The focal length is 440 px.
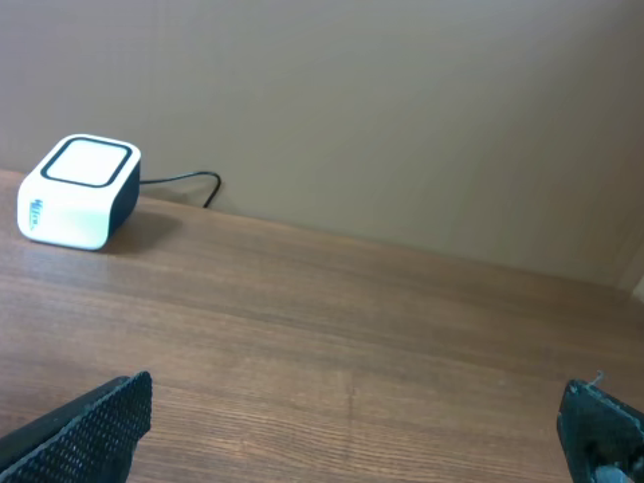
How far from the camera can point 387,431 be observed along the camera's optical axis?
13.01 inches

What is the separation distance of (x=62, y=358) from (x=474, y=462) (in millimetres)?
320

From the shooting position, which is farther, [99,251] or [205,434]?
[99,251]

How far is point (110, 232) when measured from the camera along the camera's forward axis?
0.483 m

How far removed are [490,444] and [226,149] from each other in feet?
1.544

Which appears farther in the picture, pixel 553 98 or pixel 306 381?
pixel 553 98

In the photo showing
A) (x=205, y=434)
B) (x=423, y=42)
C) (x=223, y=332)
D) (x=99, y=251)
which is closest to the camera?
(x=205, y=434)

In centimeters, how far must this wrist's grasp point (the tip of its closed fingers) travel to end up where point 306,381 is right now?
28.2

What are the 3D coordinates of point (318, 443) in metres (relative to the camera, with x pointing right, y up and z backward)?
(-0.002, -0.144, -0.311)

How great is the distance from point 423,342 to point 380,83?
0.331 meters

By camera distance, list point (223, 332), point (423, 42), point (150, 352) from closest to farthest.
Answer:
point (150, 352)
point (223, 332)
point (423, 42)

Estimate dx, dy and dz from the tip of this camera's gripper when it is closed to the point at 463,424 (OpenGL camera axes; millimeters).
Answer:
(111, -117, -257)

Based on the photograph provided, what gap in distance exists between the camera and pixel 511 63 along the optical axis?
0.543 metres

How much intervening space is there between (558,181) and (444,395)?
1.300 feet

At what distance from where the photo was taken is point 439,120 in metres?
0.576

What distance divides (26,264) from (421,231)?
1.591 feet

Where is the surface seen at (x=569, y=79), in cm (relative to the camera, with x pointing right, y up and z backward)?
(32.6, 21.3, -54.9)

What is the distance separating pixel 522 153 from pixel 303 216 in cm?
32.3

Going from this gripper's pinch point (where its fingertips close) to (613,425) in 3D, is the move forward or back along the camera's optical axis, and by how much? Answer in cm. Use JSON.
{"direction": "back", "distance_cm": 2.2}

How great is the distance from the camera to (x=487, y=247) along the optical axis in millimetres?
655

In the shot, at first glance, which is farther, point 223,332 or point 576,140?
point 576,140

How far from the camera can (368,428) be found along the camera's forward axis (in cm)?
33.0

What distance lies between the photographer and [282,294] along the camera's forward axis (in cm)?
47.4

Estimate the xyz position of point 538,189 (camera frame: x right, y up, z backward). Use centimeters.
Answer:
(31.6, 7.5, -61.4)

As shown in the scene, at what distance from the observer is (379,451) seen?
0.313 metres

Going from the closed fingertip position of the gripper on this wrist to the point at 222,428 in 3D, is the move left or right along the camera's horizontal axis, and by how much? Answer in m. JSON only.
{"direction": "left", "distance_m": 0.075}

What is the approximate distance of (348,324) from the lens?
44.8 cm
